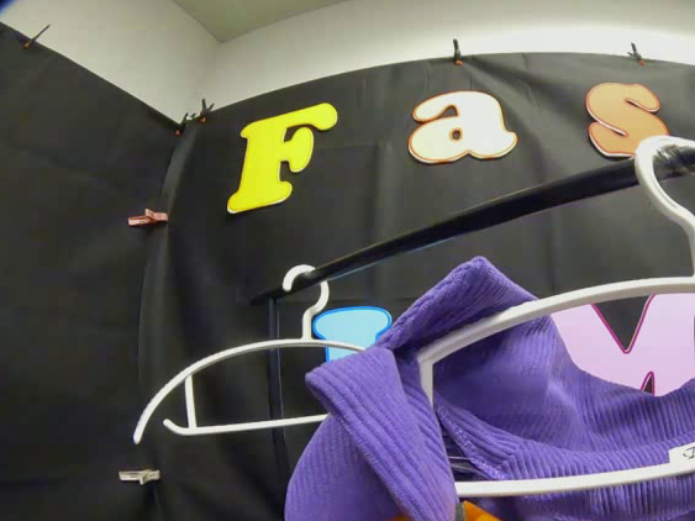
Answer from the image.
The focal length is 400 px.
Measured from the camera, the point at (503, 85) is 31.8 in away.
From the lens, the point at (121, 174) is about 36.4 in away.
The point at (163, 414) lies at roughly 32.2 in from the camera.
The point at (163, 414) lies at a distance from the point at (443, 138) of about 37.6 in.
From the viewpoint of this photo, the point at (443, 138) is 31.4 in away.
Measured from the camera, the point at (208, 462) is 29.4 in away.
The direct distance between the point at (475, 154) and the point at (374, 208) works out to 9.6 in.
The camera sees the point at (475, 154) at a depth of 30.0 in.
